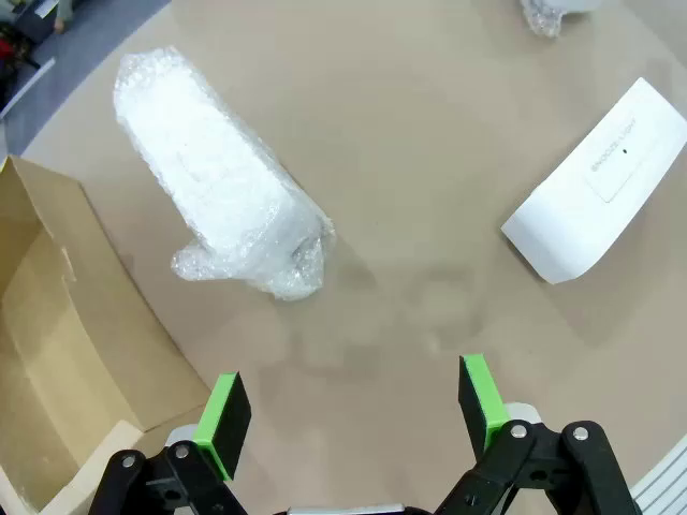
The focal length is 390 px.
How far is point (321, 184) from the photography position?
0.26 metres

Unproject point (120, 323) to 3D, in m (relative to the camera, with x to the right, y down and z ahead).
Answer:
(-0.147, 0.039, 0.222)

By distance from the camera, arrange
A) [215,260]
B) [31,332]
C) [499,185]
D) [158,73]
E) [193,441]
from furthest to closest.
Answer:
[31,332]
[499,185]
[158,73]
[215,260]
[193,441]

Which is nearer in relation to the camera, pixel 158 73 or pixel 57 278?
pixel 158 73

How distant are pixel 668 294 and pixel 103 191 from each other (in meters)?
0.46

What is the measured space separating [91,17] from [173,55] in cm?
228.1

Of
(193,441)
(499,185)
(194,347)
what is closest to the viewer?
(193,441)

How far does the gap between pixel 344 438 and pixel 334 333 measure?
7.2 centimetres

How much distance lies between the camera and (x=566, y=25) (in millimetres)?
244

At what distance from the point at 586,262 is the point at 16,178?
393 mm

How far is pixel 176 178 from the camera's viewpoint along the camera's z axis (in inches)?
7.54

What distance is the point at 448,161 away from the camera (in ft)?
0.82

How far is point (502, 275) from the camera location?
0.774ft

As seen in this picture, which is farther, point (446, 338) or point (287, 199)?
point (446, 338)

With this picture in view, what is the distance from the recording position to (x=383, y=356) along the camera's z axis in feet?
0.80

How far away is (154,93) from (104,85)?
18.1 centimetres

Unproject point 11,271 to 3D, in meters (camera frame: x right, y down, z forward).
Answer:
(-0.344, 0.009, 0.293)

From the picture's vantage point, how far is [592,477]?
0.07 m

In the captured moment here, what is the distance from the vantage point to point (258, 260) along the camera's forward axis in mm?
192

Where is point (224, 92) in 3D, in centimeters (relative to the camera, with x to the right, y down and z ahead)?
(-9.8, -13.6, 28.1)

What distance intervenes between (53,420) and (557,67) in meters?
0.54

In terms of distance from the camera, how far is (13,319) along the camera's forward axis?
0.972 ft
